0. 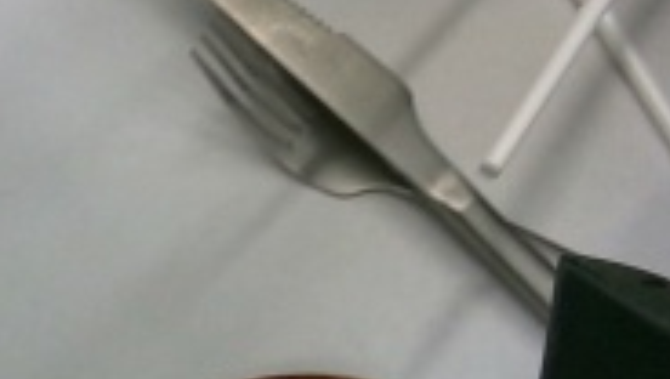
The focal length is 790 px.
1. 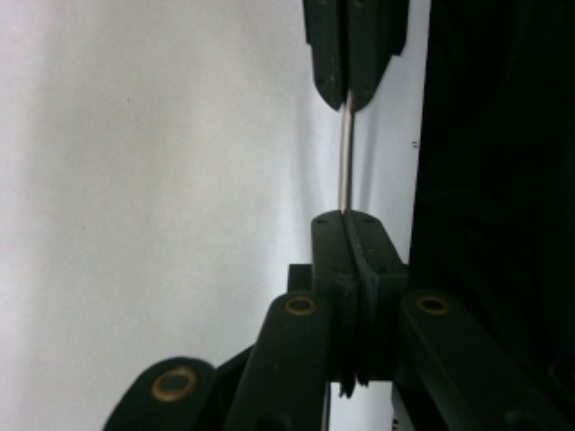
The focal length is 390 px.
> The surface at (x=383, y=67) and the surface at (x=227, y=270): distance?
10.3 centimetres.
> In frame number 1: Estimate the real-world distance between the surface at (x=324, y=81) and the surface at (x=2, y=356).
18.2 centimetres.
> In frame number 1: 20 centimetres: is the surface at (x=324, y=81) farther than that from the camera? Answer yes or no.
No.
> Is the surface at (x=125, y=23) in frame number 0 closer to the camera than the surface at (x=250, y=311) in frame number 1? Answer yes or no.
No.
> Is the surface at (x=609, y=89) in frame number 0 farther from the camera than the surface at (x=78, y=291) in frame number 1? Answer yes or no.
Yes.
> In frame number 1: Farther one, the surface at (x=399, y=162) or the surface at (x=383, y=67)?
The surface at (x=399, y=162).
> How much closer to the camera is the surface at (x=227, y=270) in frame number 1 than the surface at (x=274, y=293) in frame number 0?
3.6 centimetres.
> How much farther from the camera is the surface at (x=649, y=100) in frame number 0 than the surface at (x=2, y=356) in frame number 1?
7.9 centimetres.
